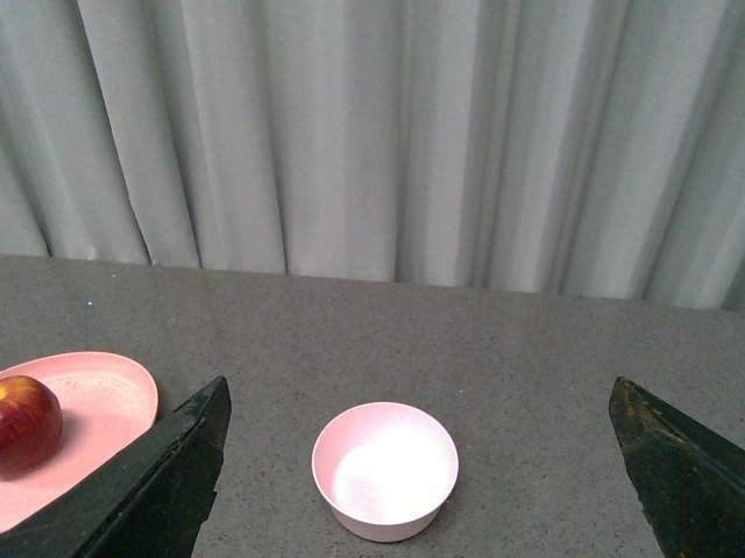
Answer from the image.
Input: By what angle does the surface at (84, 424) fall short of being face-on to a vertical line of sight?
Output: 0°
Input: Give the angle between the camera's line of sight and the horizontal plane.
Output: 30°
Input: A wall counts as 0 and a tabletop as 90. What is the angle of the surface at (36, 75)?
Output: 2°
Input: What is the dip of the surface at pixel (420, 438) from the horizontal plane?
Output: 63°
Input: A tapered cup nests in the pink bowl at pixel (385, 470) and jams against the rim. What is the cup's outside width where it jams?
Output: 11.7 centimeters
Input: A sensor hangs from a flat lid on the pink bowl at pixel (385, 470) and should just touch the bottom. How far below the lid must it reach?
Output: 3.8 centimeters
